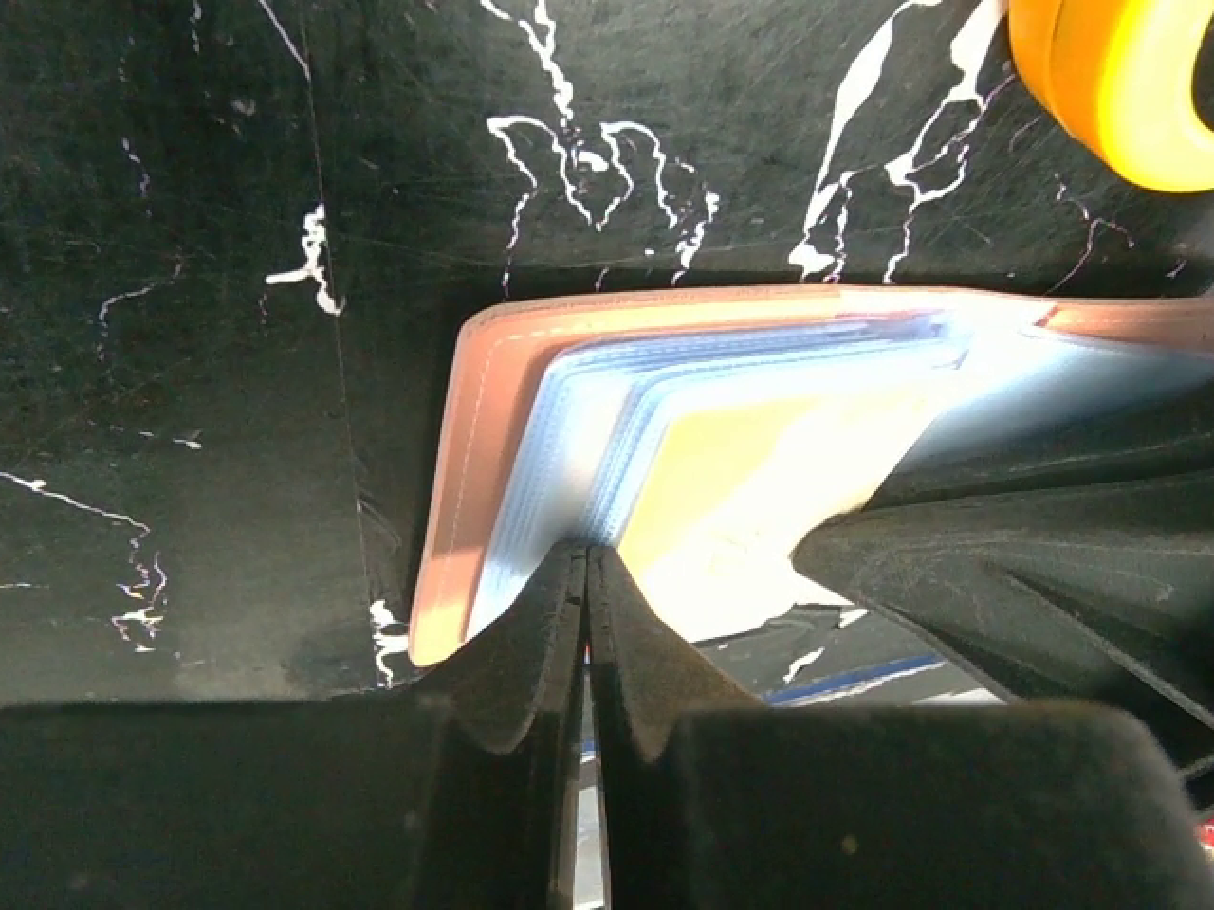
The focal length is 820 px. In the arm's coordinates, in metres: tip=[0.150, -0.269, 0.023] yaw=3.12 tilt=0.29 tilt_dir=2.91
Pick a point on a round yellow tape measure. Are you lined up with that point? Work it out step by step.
Round yellow tape measure: at (1203, 90)
Where the gripper would land: (563, 504)
Offset right in the picture ≈ 0.065 m
Offset up in the picture ≈ 0.085 m
Picture right, in the arm's axes = (cos(yaw), sin(yaw)) = (cos(3.12), sin(3.12)) = (-1.000, 0.022)
Picture up, in the arm's axes = (-sin(yaw), cos(yaw)) = (-0.022, -1.000)
Move = offset right * picture right + offset up * picture up = 0.065 * (-1.000, 0.022) + 0.085 * (-0.022, -1.000) = (-0.067, -0.084) m
Goal = tip + move = (0.150, -0.269) + (-0.067, -0.084) = (0.083, -0.353) m
Distance to move = sqrt((-0.067)^2 + (-0.084)^2) = 0.107 m
Lined up (within 0.02 m)? 0.107 >= 0.02, so no
